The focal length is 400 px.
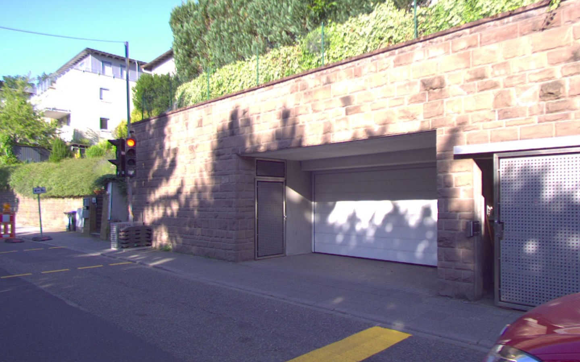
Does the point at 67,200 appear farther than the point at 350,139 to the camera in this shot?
Yes

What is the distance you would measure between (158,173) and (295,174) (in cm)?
422

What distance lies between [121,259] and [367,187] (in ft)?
21.0

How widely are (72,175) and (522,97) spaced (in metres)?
19.5

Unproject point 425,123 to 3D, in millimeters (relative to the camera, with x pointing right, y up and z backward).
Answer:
(2065, 856, -6015)

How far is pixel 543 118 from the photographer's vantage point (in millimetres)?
4849

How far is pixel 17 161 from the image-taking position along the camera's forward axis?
31559 millimetres

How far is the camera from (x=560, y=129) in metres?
4.74

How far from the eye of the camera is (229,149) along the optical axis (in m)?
9.64

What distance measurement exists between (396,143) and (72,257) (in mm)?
8871

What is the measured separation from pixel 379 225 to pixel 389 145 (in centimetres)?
226

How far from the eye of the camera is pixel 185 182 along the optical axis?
11035 millimetres

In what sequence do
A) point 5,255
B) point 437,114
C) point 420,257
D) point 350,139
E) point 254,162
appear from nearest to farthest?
point 437,114
point 350,139
point 420,257
point 254,162
point 5,255

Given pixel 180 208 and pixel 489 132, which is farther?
pixel 180 208

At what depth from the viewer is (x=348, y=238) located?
10.1 meters

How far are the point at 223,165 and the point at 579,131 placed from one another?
23.8ft

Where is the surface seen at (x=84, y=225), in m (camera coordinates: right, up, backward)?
(-8.06, -1.71, -16.48)

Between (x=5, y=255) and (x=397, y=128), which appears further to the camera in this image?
(x=5, y=255)

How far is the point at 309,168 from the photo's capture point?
10.6 metres

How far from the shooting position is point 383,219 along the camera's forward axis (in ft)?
30.6

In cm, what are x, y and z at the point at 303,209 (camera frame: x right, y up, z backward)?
(38, -75, -1089)

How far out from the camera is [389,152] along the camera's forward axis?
882 centimetres

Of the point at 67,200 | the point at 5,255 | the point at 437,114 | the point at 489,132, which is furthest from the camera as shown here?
the point at 67,200
